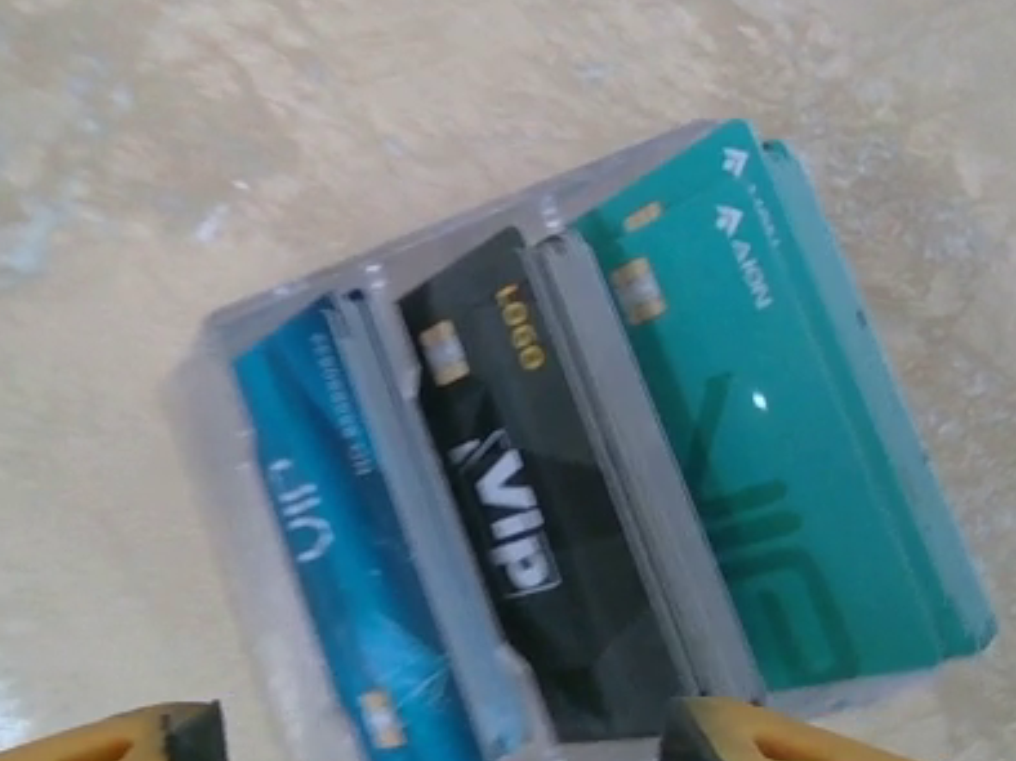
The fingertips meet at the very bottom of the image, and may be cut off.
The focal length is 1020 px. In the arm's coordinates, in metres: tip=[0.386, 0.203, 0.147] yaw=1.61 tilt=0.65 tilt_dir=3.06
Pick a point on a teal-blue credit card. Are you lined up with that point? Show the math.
Teal-blue credit card: pixel (847, 568)
Spot straight below the gripper: (403, 658)
Gap right in the image ≈ 0.072 m
Gap up in the image ≈ 0.015 m
Image right, in the arm's axes = (cos(yaw), sin(yaw)) = (cos(1.61), sin(1.61)) = (-0.039, 0.999)
Image up, in the arm's axes = (-sin(yaw), cos(yaw)) = (-0.999, -0.039)
Move = gap right × image right + gap up × image up = 0.072 × (-0.039, 0.999) + 0.015 × (-0.999, -0.039) = (-0.018, 0.071) m
New position = tip + move = (0.386, 0.203) + (-0.018, 0.071) = (0.368, 0.274) m
Length of the move = √((-0.018)² + 0.071²) = 0.073 m
Lined up (within 0.02 m)? 0.073 ≥ 0.02, so no
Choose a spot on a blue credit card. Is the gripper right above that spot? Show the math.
Blue credit card: pixel (321, 465)
Spot straight below the gripper: (403, 658)
Gap right in the image ≈ -0.016 m
Gap up in the image ≈ 0.035 m
Image right, in the arm's axes = (cos(yaw), sin(yaw)) = (cos(1.61), sin(1.61)) = (-0.039, 0.999)
Image up, in the arm's axes = (-sin(yaw), cos(yaw)) = (-0.999, -0.039)
Move = gap right × image right + gap up × image up = -0.016 × (-0.039, 0.999) + 0.035 × (-0.999, -0.039) = (-0.034, -0.017) m
New position = tip + move = (0.386, 0.203) + (-0.034, -0.017) = (0.352, 0.186) m
Length of the move = √((-0.034)² + (-0.017)²) = 0.038 m
Lined up (within 0.02 m)? 0.038 ≥ 0.02, so no
